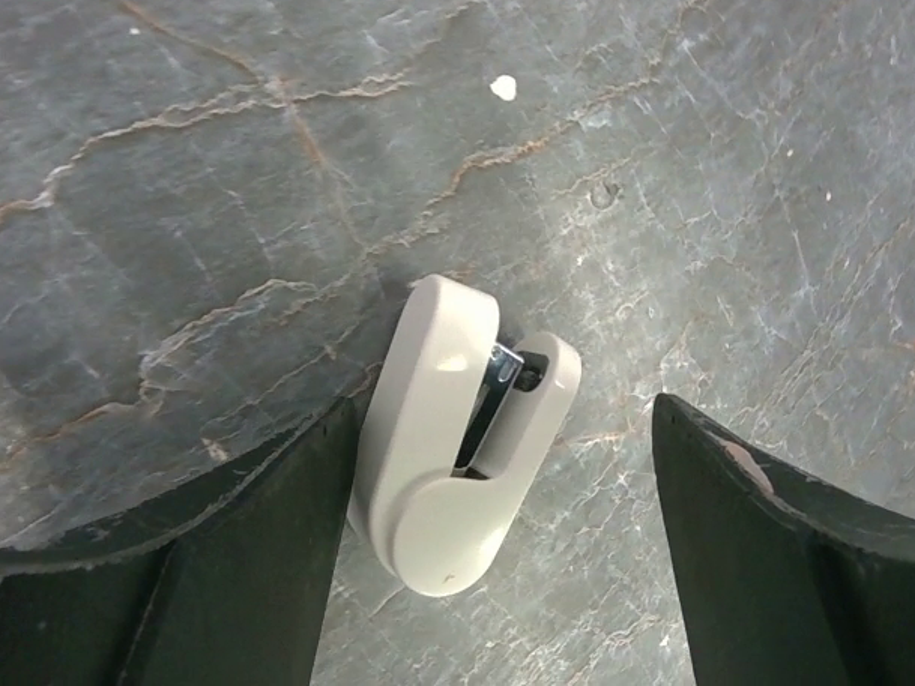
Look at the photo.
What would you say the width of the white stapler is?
4.1 cm
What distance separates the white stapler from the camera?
13.7 cm
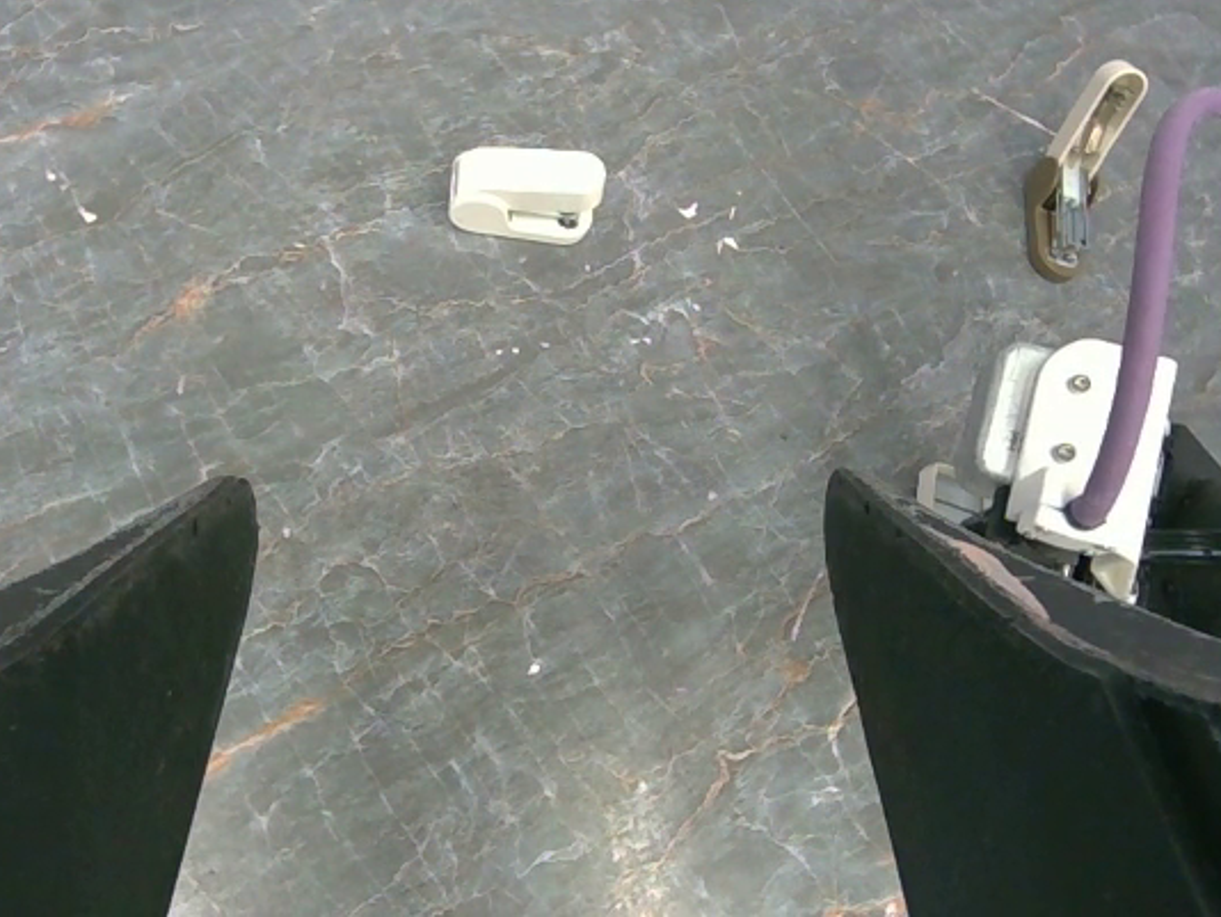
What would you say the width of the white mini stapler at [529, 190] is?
4.0 cm
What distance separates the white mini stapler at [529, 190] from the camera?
42.3 cm
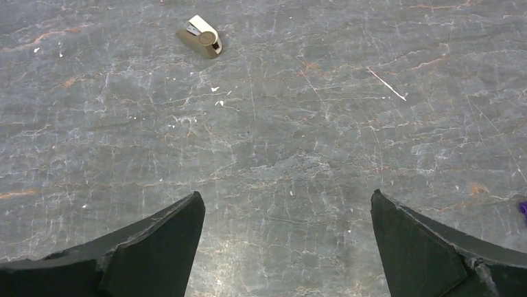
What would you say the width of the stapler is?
4.1 cm
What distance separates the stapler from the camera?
40.7 cm
